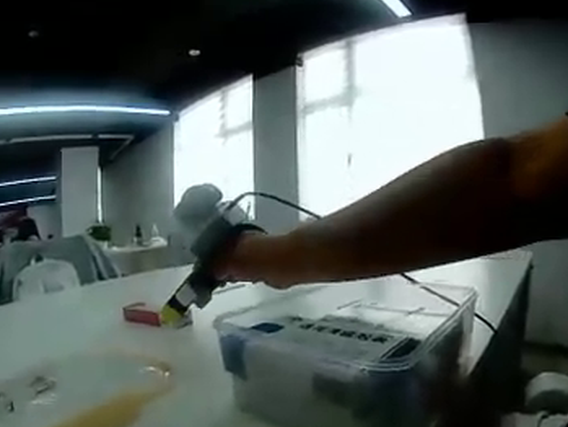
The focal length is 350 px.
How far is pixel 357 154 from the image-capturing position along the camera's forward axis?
2.946 m

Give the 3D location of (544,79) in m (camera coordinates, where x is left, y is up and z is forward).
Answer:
(-1.780, 1.139, 1.856)

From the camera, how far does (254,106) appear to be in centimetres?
367.7

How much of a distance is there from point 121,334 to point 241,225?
0.831 feet

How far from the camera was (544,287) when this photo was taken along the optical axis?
1.861 metres

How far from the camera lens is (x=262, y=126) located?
3.592 metres

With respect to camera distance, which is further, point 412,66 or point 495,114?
point 412,66

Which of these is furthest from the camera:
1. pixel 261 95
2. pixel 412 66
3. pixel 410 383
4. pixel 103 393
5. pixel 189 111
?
pixel 189 111

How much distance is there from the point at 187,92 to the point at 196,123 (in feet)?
1.651

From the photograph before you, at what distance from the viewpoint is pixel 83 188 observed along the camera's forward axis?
516.8 centimetres

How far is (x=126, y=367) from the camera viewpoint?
0.305m

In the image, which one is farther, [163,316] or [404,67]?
[404,67]

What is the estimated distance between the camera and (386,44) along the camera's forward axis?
272.5 centimetres

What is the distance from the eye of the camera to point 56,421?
0.190m

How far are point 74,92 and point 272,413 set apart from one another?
15.355 feet

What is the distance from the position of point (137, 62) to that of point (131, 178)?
258.8cm

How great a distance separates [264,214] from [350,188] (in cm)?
99.2

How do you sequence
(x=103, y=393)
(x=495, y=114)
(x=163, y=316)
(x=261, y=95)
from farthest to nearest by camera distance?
(x=261, y=95) > (x=495, y=114) > (x=163, y=316) > (x=103, y=393)

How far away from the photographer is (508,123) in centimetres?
207.1

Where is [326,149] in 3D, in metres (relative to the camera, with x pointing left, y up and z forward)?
(-0.375, 0.606, 3.164)

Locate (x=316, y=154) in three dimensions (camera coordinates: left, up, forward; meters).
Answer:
(-0.293, 0.569, 3.241)

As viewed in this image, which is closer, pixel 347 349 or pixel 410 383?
pixel 410 383

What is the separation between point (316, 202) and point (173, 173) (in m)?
2.418
